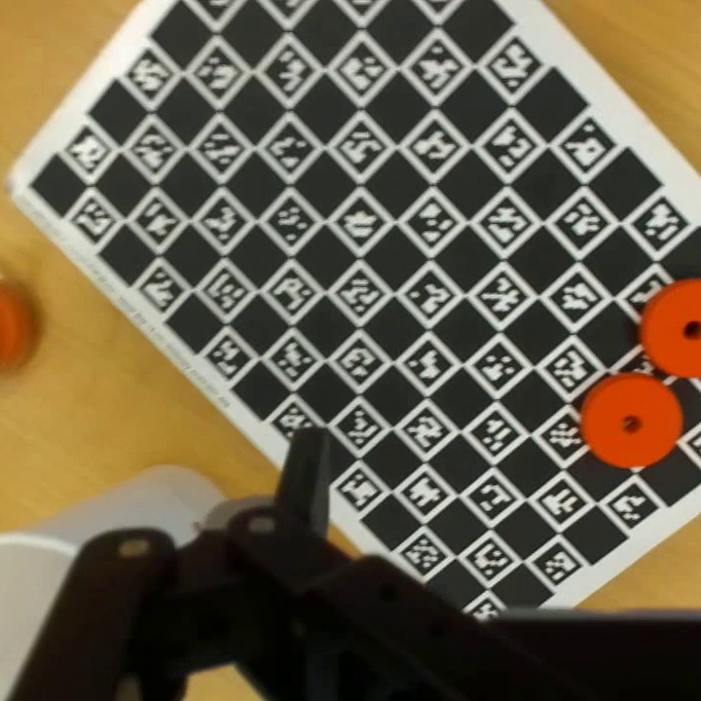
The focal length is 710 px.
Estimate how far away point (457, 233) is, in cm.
27.7
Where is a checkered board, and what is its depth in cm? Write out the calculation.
Position in the image: (365, 193)
Edges: (253, 441), (616, 86)
Size in pixels = √((616 − 253)² + (441 − 86)²) = 508 px
True size ≈ 20.0 cm
Distance from the camera = focal length × true size ÷ size in pixels = 710 × 20.0 ÷ 508 = 28.0 cm
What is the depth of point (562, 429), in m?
0.288
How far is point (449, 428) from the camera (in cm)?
29.5
